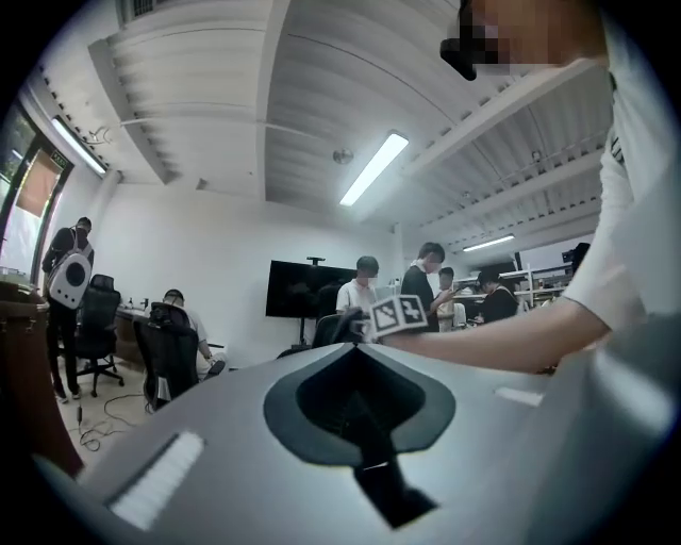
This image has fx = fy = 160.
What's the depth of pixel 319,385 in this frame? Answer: 2.8 inches
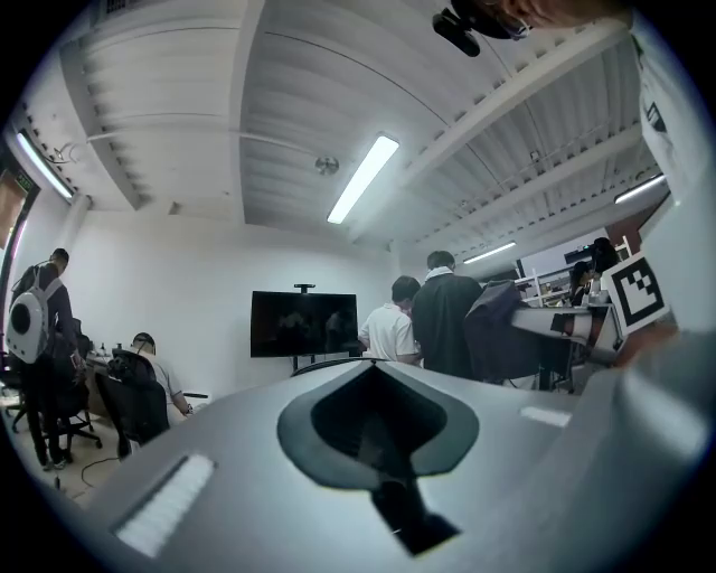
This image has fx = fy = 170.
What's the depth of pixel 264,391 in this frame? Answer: 2.5 inches
